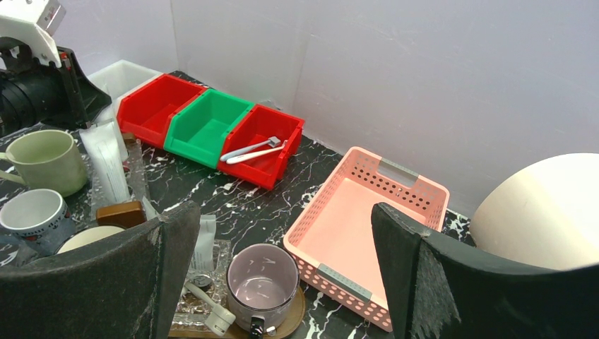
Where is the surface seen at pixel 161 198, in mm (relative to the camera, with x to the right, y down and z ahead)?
(-256, 48, 564)

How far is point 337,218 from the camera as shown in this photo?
23.39 inches

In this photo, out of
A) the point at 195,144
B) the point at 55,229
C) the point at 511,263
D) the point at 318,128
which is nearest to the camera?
the point at 511,263

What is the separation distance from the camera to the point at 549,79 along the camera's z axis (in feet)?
1.572

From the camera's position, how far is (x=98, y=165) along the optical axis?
0.421 meters

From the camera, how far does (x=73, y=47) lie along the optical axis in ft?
2.117

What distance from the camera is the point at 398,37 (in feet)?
1.847

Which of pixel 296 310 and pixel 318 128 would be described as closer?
pixel 296 310

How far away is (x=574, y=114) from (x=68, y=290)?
0.656m

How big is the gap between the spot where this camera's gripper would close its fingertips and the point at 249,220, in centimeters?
42.7

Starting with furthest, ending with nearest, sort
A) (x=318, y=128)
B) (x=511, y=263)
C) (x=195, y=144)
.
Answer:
1. (x=318, y=128)
2. (x=195, y=144)
3. (x=511, y=263)

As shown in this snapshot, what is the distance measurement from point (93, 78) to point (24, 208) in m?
0.373

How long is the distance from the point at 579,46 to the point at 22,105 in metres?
0.721

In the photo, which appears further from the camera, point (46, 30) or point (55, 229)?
point (55, 229)

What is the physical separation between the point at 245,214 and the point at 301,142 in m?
0.260

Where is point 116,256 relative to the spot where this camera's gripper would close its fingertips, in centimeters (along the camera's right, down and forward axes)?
(-4.2, 0.5, -6.8)

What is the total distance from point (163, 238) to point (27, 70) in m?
0.373

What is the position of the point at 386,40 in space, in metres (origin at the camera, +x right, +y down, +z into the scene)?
(0.163, -0.250, 0.578)

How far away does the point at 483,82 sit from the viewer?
1.737 feet

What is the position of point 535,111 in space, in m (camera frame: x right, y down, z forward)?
(0.398, -0.103, 0.512)

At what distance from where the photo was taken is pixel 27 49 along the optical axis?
1.085ft

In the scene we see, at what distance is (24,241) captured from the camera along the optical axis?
0.409 metres

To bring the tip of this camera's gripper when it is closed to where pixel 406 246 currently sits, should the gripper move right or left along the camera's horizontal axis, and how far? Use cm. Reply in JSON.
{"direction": "right", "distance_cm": 4.4}

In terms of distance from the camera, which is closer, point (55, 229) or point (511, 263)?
point (511, 263)

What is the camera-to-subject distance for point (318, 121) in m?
0.750

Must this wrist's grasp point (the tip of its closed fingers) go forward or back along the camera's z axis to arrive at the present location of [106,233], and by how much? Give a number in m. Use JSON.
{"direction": "forward", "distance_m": 0.218}

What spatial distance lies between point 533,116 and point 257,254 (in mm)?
511
